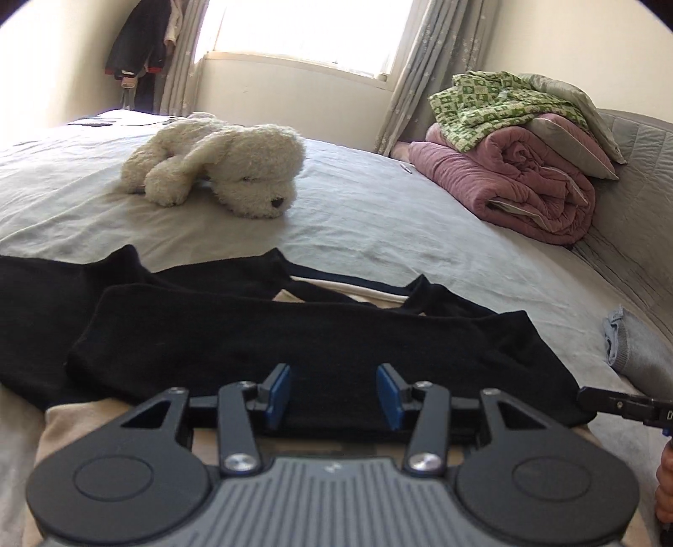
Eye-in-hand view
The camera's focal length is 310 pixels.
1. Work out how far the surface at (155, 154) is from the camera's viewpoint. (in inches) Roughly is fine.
14 in
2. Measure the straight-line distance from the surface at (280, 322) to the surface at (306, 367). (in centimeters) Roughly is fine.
4 cm
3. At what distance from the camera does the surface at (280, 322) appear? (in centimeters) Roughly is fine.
21 cm
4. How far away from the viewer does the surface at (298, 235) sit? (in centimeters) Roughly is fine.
36 cm
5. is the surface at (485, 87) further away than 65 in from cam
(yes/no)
No
